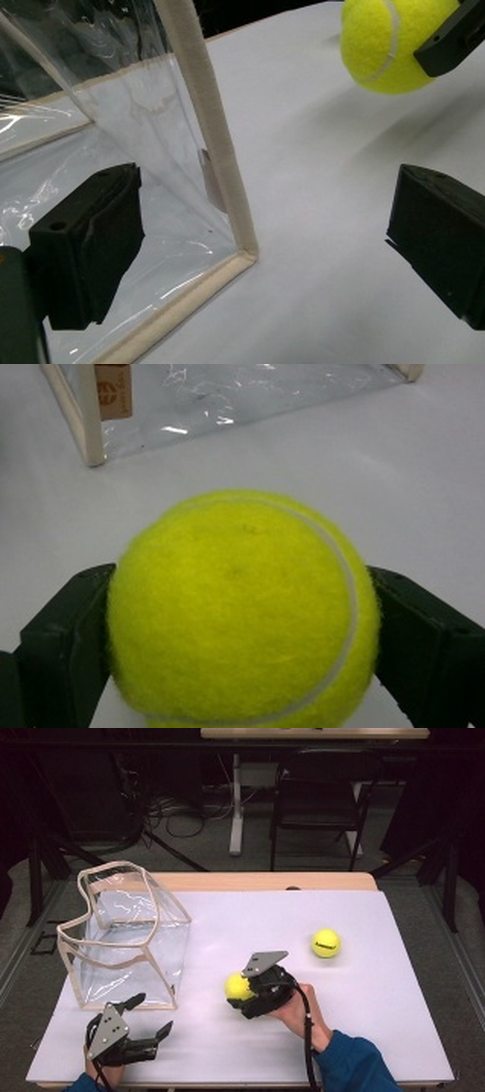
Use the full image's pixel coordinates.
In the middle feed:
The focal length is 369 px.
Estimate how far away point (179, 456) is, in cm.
22.4
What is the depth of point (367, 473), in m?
0.225
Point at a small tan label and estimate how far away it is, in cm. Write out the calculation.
Pixel: (113, 390)
Edges: (98, 392), (130, 392)
Apparent size = 130 − 98 = 32 px
Actual size ≈ 1.6 cm
Depth = focal length × actual size / apparent size = 369 × 1.6 / 32 = 18.4 cm
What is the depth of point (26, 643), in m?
0.066
